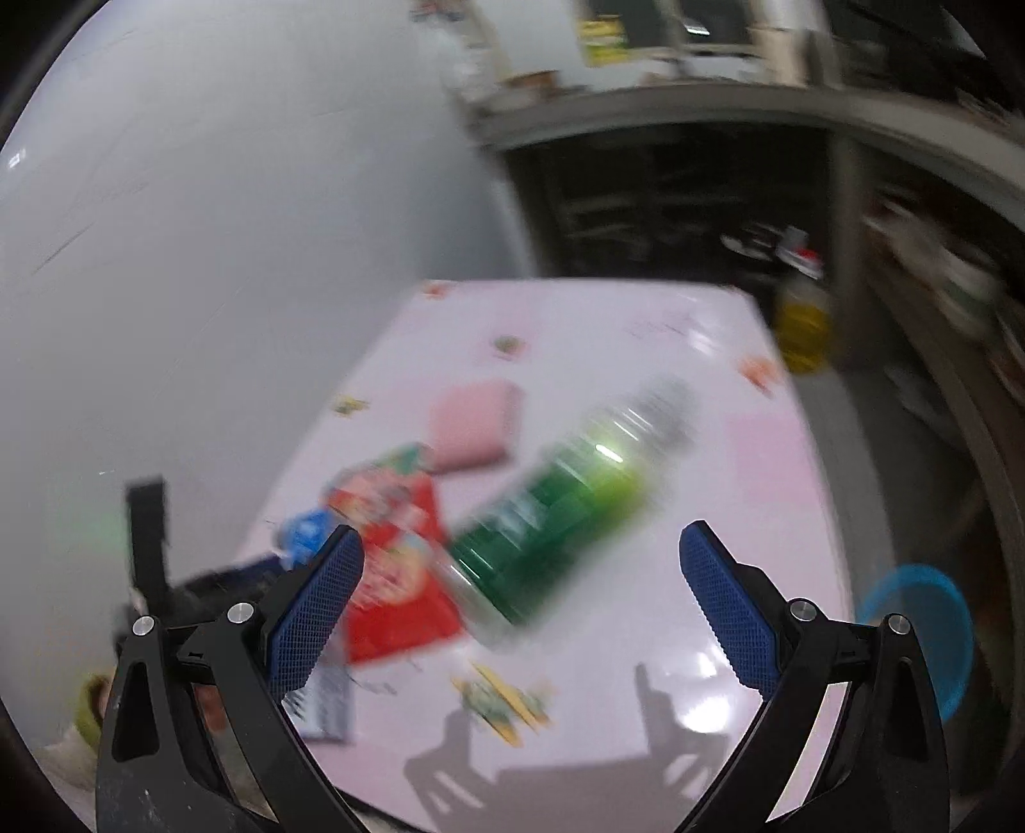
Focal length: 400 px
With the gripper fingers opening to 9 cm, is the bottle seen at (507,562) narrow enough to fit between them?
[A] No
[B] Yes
[B]
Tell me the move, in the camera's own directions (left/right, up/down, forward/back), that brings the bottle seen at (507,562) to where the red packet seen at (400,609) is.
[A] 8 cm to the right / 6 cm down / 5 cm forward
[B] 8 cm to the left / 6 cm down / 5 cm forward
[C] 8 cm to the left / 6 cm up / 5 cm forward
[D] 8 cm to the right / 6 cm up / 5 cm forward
[B]
